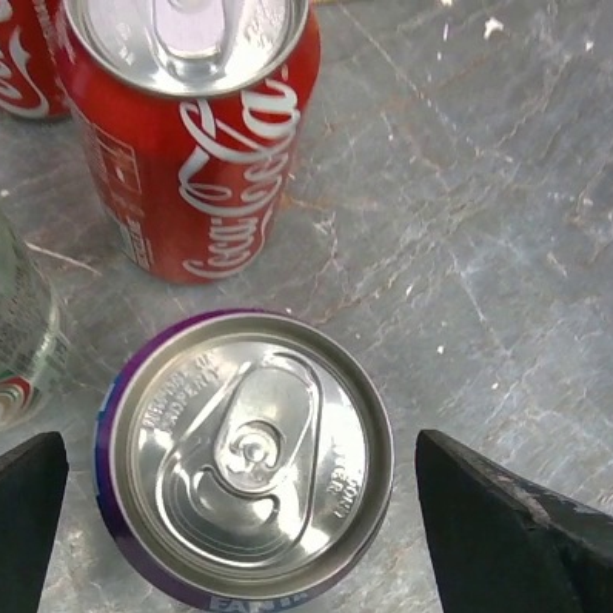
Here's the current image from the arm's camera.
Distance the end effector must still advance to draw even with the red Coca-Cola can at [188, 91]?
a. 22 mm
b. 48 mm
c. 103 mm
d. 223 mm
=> b. 48 mm
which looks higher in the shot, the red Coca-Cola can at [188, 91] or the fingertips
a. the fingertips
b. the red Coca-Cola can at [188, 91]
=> b. the red Coca-Cola can at [188, 91]
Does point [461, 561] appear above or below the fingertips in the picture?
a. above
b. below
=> b. below
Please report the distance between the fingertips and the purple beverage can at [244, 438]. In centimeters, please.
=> 1.3 cm.
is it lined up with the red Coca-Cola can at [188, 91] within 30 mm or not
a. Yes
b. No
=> b. No
